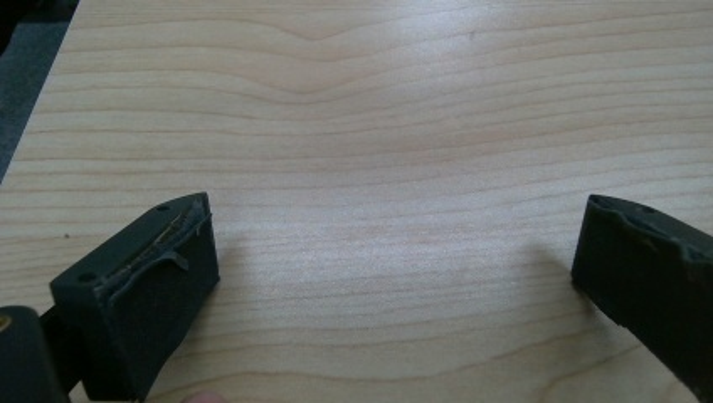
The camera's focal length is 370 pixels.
### What's the distance from my viewpoint to the point at <417, 279> (centimeters)? Use a full sentence.
The estimated depth of the point at <417, 279> from the camera is 9.7 cm.

### Camera distance of the point at <614, 264> (centimeters)? Use a full sentence.
The point at <614, 264> appears at a camera distance of 7.3 cm.

### The point at <86, 141> — depth (centimeters)? Use a full sentence.
The point at <86, 141> has a depth from the camera of 11.6 cm.

### Please tell me the depth of the point at <402, 19> as seen from the camera. I need it in centimeters. Use a full sentence.
From the viewpoint of this photo, the point at <402, 19> is 13.6 cm away.

### how far away is the point at <81, 59> from the camera in this shot
I need it in centimeters. Use a full sentence.
The picture puts the point at <81, 59> at a depth of 13.1 cm.

### How far is the point at <399, 286> from me, looking through this camera (centimeters)? Use a full sentence.
The picture puts the point at <399, 286> at a depth of 9.6 cm.

